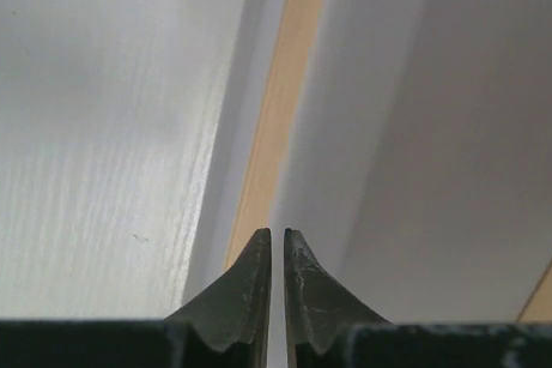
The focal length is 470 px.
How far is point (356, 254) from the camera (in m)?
0.239
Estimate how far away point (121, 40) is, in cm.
16.6
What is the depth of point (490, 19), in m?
0.224
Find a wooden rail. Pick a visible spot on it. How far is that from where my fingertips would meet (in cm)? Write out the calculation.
Where the fingertips would meet: pixel (278, 238), depth ≈ 14.9 cm
Wooden rail: pixel (291, 73), depth ≈ 19.5 cm
Forward = object depth − fingertip depth = 19.5 − 14.9 = 4.6 cm
Right of the fingertips ≈ 0.5 cm
Down from the fingertips ≈ -6.3 cm
Total distance = √(forward² + right² + down²) = √(4.6² + 0.5² + (-6.3)²) = 7.8 cm
